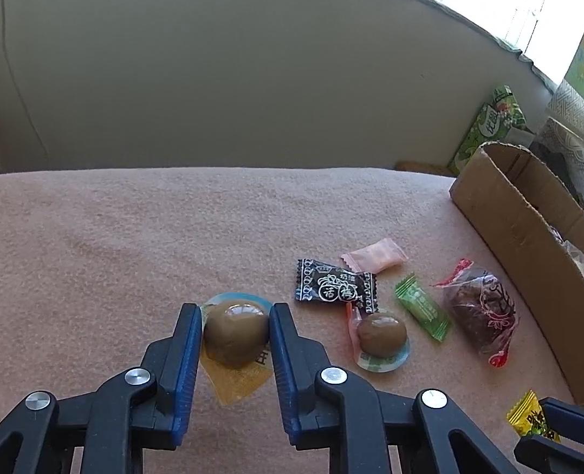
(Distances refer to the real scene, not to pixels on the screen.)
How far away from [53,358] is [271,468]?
0.11 meters

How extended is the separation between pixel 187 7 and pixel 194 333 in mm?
528

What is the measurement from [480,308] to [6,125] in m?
0.74

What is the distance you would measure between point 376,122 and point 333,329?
67.0 centimetres

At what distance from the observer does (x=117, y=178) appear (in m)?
0.20

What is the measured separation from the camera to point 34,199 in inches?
6.61

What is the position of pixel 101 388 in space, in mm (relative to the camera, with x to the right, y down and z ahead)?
(-45, 38, 66)

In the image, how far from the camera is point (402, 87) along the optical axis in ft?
2.24

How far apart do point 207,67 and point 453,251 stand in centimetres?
48.9

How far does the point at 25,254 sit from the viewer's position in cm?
14.4

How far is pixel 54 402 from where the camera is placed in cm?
5.7

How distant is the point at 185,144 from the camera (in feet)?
2.03

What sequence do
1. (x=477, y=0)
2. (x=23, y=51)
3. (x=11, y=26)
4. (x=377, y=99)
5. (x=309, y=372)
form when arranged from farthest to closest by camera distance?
1. (x=477, y=0)
2. (x=377, y=99)
3. (x=23, y=51)
4. (x=11, y=26)
5. (x=309, y=372)

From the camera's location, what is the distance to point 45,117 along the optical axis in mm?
457

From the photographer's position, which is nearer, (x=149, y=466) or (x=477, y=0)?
(x=149, y=466)

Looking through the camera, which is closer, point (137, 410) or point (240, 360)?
point (137, 410)

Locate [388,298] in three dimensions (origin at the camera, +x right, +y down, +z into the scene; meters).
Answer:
(0.062, 0.039, 0.203)

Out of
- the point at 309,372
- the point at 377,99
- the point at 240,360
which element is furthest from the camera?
the point at 377,99

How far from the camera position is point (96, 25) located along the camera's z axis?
1.256 feet

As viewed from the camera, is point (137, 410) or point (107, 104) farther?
point (107, 104)

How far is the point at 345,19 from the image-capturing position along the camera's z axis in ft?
1.72

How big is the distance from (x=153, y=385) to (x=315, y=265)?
133mm

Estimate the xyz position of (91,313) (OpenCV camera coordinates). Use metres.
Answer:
(-0.096, 0.039, 0.139)
